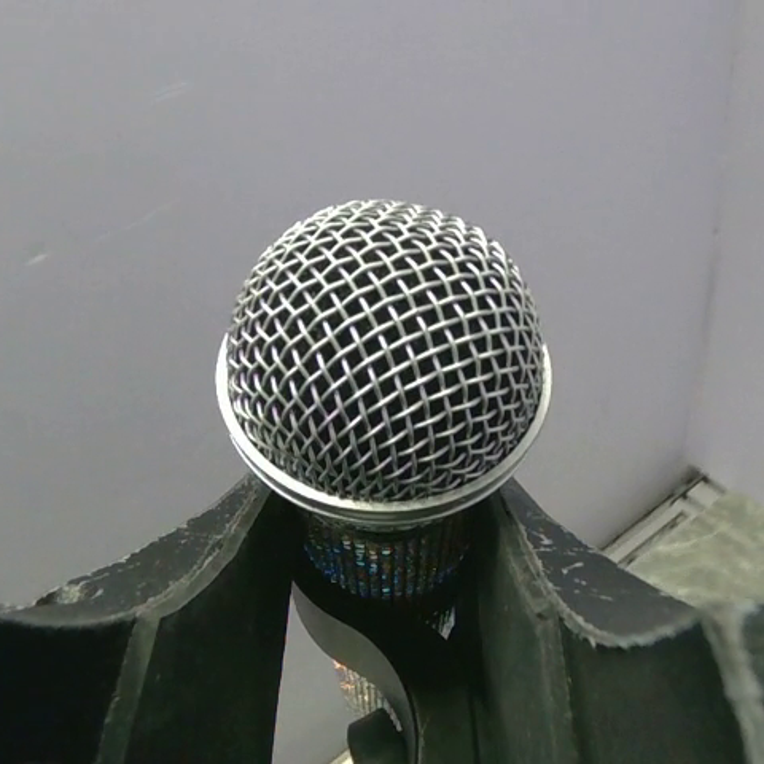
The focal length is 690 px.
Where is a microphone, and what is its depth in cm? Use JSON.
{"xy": [382, 357], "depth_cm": 9.2}
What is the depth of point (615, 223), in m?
0.447
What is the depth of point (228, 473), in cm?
35.8
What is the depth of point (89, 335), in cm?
28.5
